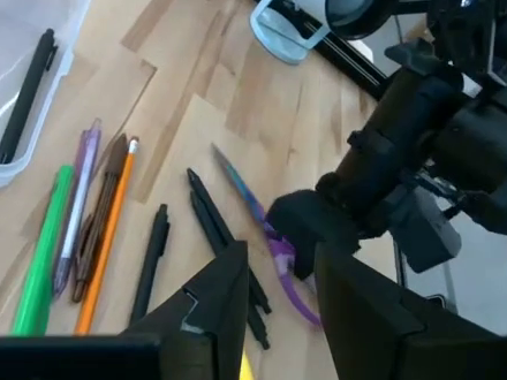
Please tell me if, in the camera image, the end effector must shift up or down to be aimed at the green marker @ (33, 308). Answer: Down
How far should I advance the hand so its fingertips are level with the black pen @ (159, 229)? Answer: 19.1 centimetres
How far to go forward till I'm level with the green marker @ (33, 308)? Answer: 10.4 centimetres
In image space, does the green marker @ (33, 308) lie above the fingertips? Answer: No
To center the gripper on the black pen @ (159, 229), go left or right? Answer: Left
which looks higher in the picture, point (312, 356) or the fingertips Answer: The fingertips
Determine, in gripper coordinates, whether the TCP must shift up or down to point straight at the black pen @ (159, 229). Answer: Down
